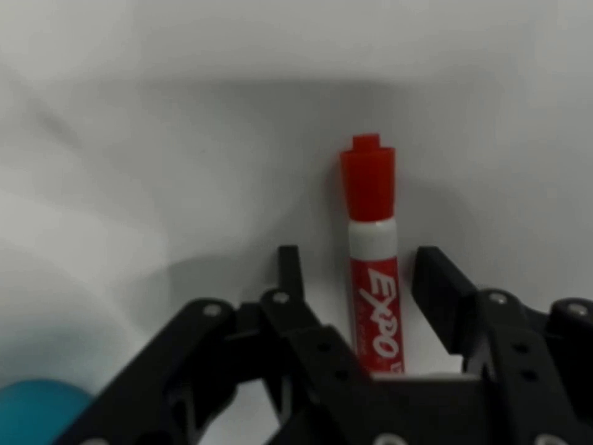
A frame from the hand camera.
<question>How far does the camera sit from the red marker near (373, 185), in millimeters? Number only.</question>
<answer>146</answer>
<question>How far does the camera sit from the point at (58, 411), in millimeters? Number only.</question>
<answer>164</answer>
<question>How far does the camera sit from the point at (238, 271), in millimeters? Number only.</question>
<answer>169</answer>
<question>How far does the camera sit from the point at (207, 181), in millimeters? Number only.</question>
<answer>161</answer>
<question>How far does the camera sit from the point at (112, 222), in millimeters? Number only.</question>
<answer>163</answer>
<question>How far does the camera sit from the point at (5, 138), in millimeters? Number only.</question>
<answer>155</answer>
